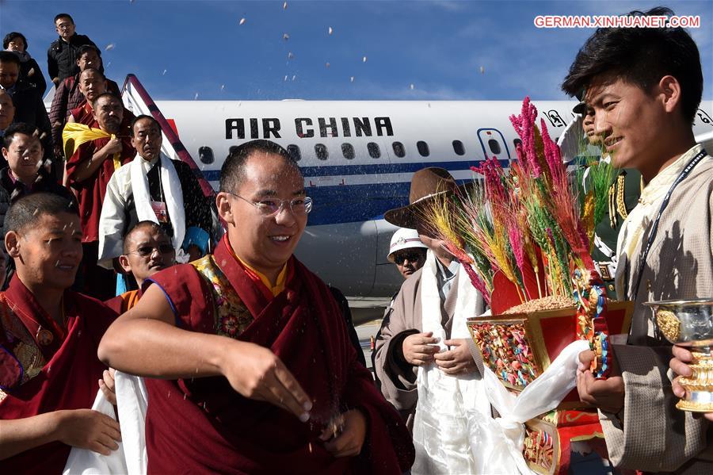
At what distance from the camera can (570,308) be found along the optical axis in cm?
205

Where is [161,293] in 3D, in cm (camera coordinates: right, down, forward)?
(-54, 15, 192)

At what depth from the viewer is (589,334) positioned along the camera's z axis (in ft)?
6.23

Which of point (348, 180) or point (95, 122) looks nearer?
point (95, 122)

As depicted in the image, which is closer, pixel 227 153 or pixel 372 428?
pixel 372 428

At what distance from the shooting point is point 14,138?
16.3 feet

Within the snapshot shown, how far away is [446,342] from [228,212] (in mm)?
1506

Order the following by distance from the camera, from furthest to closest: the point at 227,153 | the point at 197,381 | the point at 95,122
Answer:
1. the point at 227,153
2. the point at 95,122
3. the point at 197,381

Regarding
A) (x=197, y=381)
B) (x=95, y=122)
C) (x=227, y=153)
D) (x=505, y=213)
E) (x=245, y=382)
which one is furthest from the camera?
(x=227, y=153)

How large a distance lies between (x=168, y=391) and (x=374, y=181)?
11357 millimetres

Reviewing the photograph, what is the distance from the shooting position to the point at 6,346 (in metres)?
2.64

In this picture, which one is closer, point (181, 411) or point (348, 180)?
point (181, 411)

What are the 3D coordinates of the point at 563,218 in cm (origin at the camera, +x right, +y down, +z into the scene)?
(63, -6, 210)

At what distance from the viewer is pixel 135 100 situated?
7.01m

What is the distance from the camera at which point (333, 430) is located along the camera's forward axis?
2.03 m

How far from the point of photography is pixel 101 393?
2.56 meters

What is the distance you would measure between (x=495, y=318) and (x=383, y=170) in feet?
37.3

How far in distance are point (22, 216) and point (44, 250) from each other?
24cm

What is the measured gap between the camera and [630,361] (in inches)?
74.7

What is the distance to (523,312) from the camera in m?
2.05

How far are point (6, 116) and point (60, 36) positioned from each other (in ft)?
8.92

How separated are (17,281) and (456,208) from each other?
193 centimetres

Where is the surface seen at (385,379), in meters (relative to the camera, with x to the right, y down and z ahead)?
(0.16, 0.78, 3.80)
